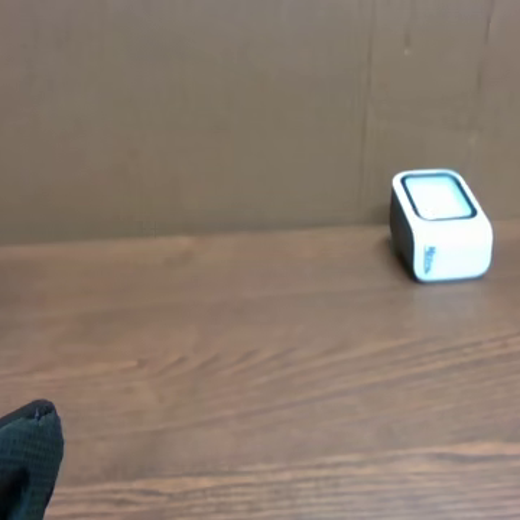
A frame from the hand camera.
### Measure the width of the scanner from the image.
11.2 cm

### Can you tell how far the scanner is from the camera?
50.1 cm

